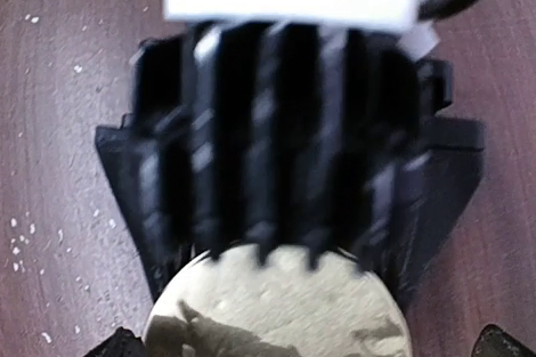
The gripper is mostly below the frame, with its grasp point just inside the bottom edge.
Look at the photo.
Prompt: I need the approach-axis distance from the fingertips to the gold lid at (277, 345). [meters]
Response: Around 0.008 m.

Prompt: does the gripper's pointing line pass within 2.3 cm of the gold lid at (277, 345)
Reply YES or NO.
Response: YES.

